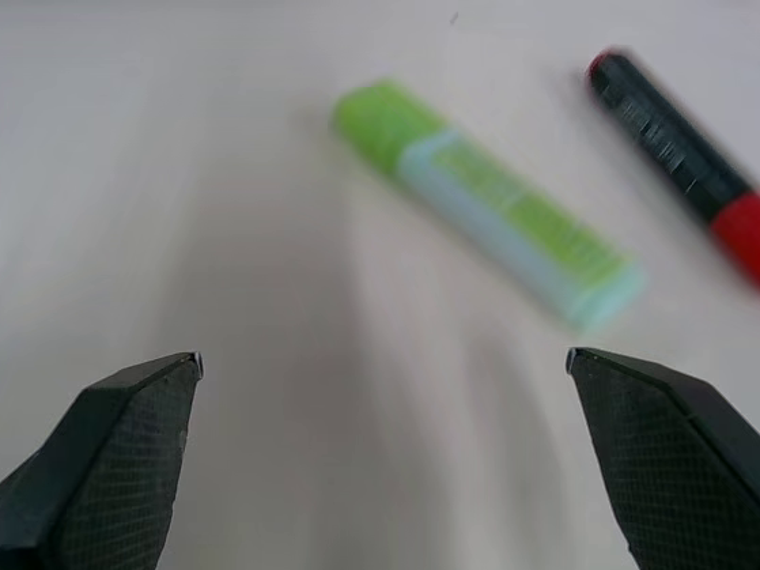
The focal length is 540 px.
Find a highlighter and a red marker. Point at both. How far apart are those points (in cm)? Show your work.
Highlighter: at (487, 204), depth ~ 16.3 cm
Red marker: at (698, 169), depth ~ 18.0 cm
Difference in the image plane ~ 7.8 cm
Depth difference = 18.0 - 16.3 = 1.7 cm
Distance = sqrt(difference in the image plane**2 + depth difference**2) = sqrt(7.8**2 + 1.7**2) = 8.0 cm
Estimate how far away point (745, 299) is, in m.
0.158
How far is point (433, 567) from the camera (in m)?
0.111
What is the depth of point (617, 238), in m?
0.169
